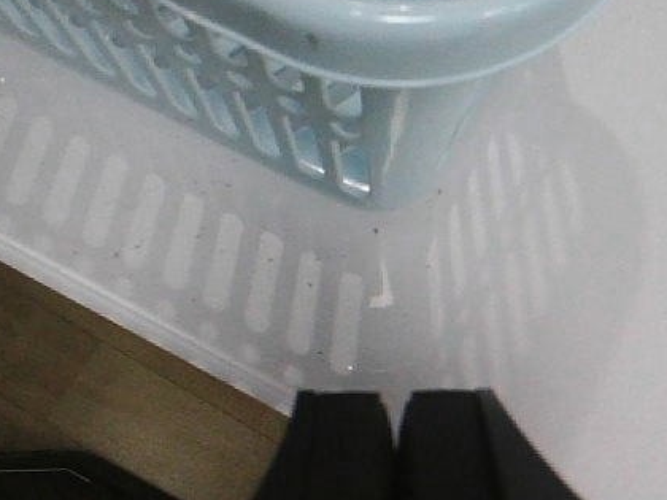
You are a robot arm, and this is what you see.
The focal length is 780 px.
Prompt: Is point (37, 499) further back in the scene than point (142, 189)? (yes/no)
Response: Yes

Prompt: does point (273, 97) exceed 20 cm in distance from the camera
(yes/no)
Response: Yes

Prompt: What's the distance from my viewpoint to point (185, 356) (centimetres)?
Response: Approximately 32.1 cm

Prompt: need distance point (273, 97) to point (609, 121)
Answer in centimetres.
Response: Approximately 16.9 cm

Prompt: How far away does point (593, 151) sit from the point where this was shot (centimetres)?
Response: Approximately 34.4 cm

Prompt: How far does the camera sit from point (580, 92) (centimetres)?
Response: Approximately 35.4 cm

